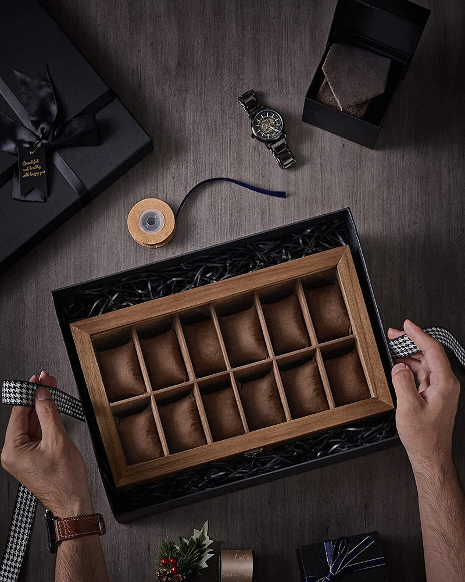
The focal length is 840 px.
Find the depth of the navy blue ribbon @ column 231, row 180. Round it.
44 inches
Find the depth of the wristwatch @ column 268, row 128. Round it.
43 inches
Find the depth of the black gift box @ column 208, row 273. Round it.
40 inches
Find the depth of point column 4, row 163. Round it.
42 inches
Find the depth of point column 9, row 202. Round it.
42 inches
